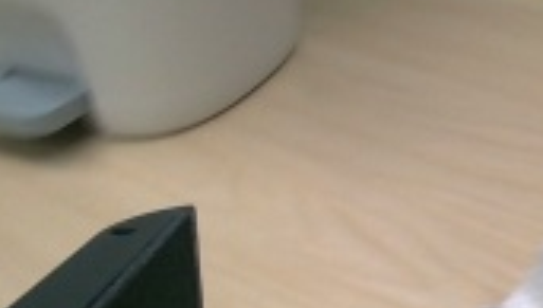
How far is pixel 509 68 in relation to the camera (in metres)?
0.416

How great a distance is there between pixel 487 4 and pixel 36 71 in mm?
318

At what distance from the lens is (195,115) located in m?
0.378

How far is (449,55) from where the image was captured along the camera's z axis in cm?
43.7

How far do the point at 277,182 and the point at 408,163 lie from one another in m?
0.064

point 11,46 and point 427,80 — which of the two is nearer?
point 11,46

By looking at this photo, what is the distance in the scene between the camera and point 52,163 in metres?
0.367

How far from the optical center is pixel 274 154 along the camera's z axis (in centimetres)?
35.6

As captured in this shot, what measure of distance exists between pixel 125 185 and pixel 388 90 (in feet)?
0.518

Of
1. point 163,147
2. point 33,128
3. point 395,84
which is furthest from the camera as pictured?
point 395,84

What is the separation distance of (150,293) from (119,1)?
0.261 metres

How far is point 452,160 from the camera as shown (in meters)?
0.335

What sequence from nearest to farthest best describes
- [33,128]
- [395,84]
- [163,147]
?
[33,128] < [163,147] < [395,84]

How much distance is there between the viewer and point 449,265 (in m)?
0.272

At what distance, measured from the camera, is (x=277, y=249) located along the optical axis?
0.292m

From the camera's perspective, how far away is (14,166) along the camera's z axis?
0.366 meters

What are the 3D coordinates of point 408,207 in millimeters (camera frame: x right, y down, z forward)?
(62, 24, 306)

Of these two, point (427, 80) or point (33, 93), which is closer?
point (33, 93)

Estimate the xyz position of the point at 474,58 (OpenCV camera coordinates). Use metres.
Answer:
(0.131, -0.062, 0.431)

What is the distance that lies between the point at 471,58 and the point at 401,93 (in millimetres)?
68

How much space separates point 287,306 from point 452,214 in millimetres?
88

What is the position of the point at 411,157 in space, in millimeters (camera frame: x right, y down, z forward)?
(71, 2, 341)
